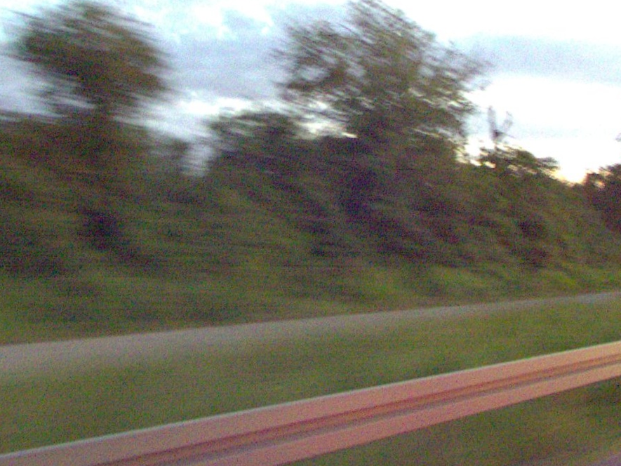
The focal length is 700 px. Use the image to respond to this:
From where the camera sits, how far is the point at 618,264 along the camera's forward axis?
3026 cm

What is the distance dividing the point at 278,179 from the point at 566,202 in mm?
18517

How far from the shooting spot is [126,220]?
16.0 metres

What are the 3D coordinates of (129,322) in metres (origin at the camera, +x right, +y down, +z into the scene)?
(-3.12, 1.49, 11.77)

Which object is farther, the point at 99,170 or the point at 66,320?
the point at 99,170

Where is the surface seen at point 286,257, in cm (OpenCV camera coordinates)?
(-59, 56, 1680)

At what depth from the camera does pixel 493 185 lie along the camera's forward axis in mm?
26261

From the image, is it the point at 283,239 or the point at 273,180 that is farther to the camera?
the point at 273,180

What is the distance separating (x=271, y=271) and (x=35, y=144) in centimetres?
595

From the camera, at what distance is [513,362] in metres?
9.34

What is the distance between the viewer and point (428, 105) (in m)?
20.9

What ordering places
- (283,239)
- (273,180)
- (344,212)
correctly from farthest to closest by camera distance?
1. (344,212)
2. (273,180)
3. (283,239)

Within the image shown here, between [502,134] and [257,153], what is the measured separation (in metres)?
20.0

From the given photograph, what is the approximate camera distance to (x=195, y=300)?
1302 cm

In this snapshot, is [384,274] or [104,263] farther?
[384,274]

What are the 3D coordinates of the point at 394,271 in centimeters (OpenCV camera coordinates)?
(222, 99, 1900)

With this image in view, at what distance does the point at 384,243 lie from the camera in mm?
20122

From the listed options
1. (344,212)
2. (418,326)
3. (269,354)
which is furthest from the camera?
(344,212)

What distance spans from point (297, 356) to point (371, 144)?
14.1 meters

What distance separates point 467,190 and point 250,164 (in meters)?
9.07

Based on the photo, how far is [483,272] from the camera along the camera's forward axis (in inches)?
847

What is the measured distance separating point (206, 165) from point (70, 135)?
5674mm

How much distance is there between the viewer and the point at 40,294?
36.7ft
